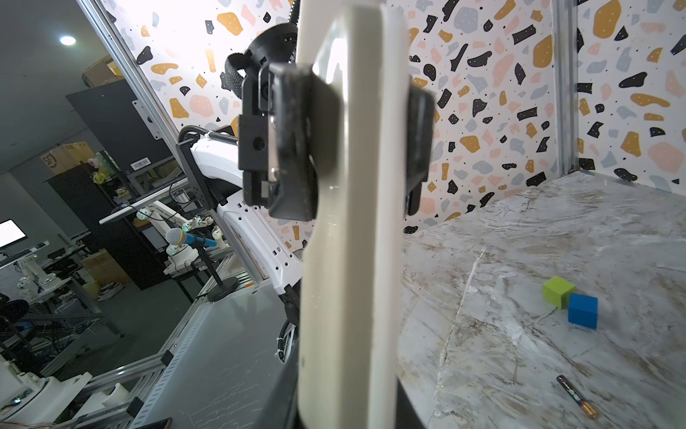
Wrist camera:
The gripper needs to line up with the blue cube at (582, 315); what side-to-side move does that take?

35.8 centimetres right

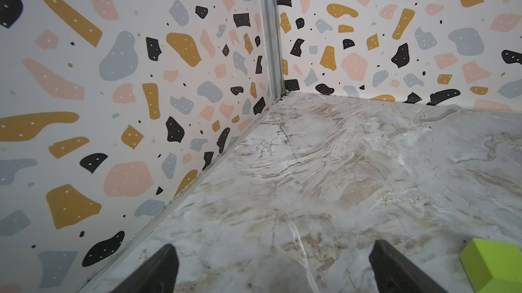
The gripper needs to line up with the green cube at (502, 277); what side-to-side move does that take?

17.1 centimetres right

